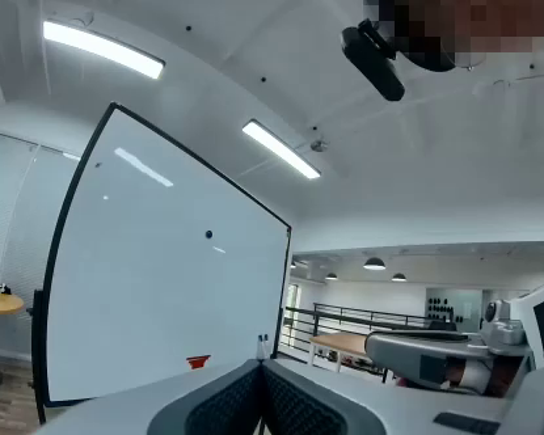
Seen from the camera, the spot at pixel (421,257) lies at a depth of 5.7 meters.
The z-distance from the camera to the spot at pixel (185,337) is 0.6 meters.
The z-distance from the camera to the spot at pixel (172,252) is 0.6 meters.
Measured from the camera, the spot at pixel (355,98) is 2.5 meters away.
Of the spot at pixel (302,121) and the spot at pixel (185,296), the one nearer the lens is the spot at pixel (185,296).
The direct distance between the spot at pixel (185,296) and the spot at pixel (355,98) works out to 3.0 meters.
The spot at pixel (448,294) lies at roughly 5.4 meters from the camera.
